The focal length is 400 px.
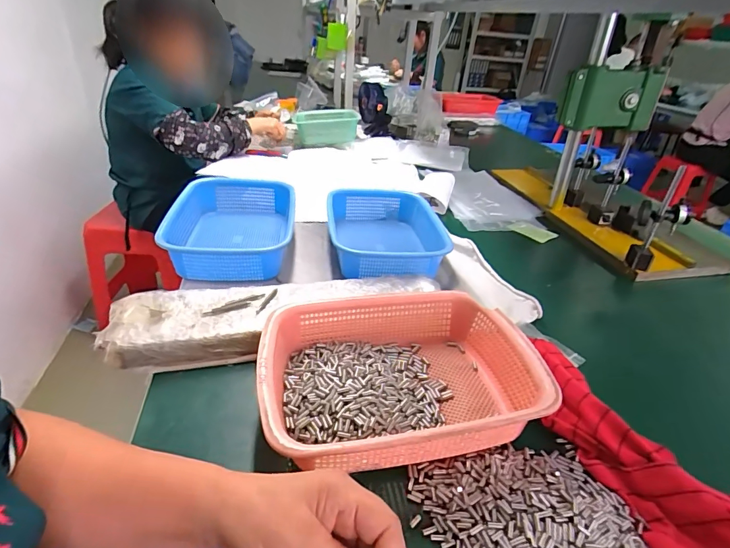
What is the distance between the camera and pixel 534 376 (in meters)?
0.42

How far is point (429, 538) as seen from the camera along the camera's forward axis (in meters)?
0.35

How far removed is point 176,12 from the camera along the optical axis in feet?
3.50

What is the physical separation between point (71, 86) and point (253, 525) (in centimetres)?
140.5

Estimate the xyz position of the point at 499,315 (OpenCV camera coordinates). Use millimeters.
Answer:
(170, 52, 509)

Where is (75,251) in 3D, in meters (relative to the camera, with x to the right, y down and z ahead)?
(-1.057, -0.083, 1.472)

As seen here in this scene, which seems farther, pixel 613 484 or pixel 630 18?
pixel 630 18

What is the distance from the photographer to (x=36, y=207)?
1.38 meters

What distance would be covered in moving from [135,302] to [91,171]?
3.500ft

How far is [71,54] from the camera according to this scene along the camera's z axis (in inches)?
44.03

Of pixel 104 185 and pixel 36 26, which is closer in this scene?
pixel 36 26

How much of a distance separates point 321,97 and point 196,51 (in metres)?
0.65

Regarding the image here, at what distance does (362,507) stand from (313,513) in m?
0.03

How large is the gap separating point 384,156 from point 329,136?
187 millimetres

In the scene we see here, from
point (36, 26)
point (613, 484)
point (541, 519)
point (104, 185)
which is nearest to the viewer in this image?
point (541, 519)

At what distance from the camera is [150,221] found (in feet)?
4.22

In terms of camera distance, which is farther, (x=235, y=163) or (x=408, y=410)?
(x=235, y=163)

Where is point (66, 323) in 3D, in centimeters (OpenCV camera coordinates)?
(-113.8, 18.7, 153.9)

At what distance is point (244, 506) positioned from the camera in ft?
0.82

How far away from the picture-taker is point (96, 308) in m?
1.57

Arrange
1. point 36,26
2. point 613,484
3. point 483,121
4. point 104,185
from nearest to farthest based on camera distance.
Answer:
point 613,484 < point 36,26 < point 104,185 < point 483,121

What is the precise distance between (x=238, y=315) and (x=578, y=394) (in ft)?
1.38

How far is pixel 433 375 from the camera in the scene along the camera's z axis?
1.670 feet
